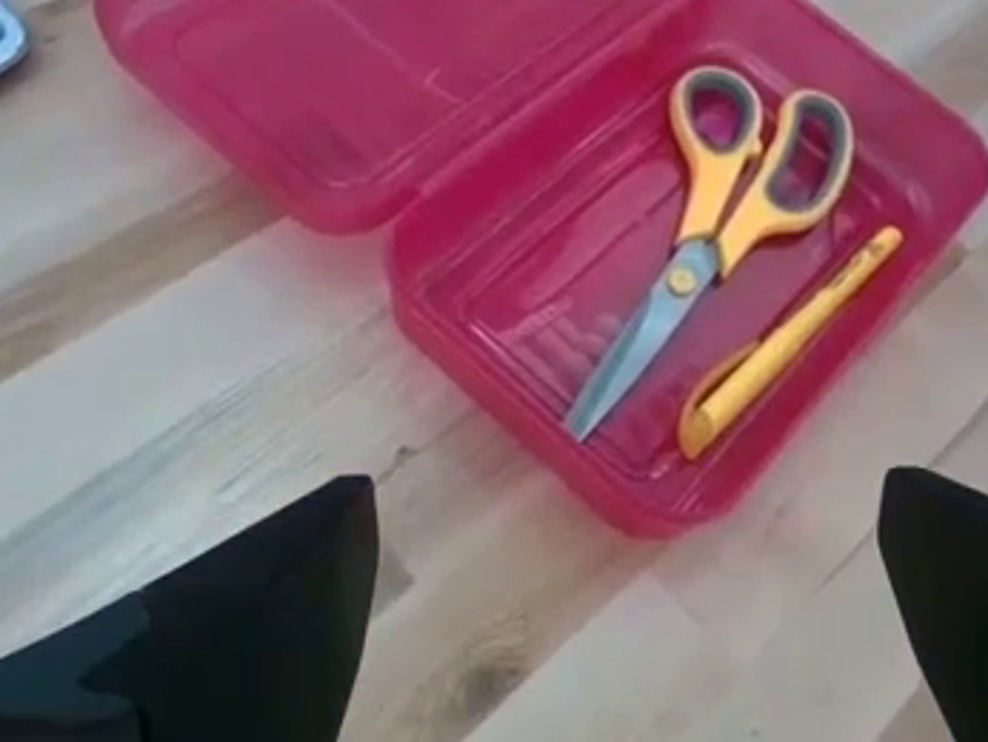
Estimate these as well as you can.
Operator: How far are the tips of the gripper jaws from the yellow pen at [789, 343] in inches?
Robot: 9.5
